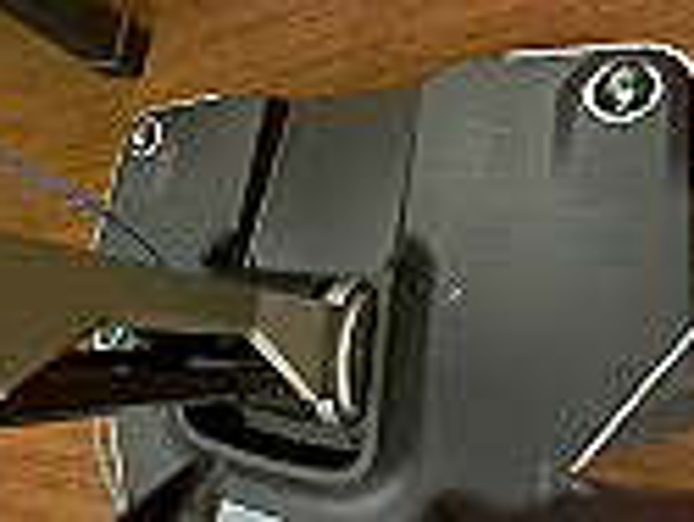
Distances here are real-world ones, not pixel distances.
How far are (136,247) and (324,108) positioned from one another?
289mm

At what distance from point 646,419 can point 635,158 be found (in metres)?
0.205

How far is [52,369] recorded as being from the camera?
0.790 ft

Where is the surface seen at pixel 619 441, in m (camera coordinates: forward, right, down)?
(0.402, 0.208, 0.139)

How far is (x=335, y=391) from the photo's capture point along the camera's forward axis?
37.5 centimetres

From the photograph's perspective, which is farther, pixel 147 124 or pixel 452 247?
pixel 147 124

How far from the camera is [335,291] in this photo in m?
0.395

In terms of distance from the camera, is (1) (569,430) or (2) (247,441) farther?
(2) (247,441)

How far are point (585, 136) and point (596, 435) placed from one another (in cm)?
24.4

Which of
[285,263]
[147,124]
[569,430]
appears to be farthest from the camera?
[147,124]

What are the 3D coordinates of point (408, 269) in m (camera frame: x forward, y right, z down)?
(0.457, 0.054, 0.007)

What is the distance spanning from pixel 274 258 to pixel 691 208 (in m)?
0.377

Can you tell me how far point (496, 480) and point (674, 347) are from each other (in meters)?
0.161

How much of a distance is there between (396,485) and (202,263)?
0.302m

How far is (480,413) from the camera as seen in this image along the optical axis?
1.340 ft

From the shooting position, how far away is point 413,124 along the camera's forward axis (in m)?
0.552

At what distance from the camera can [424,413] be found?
0.418 meters

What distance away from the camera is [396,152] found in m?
0.546

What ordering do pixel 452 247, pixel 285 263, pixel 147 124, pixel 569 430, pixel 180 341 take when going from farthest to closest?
pixel 147 124, pixel 285 263, pixel 452 247, pixel 569 430, pixel 180 341

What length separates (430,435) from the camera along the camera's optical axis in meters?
0.413

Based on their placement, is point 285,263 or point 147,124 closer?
point 285,263

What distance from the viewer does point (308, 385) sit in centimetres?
35.6

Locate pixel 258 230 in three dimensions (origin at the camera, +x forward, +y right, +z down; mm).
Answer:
(575, -103, -36)
